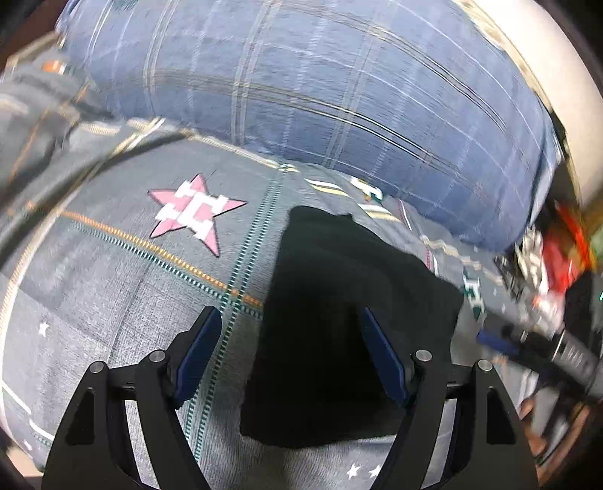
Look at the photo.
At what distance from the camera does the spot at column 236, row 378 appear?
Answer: The z-distance from the camera to the spot at column 236, row 378 is 15.5 centimetres.
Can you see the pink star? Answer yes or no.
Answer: yes
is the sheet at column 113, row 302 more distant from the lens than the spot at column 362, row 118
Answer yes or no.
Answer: no
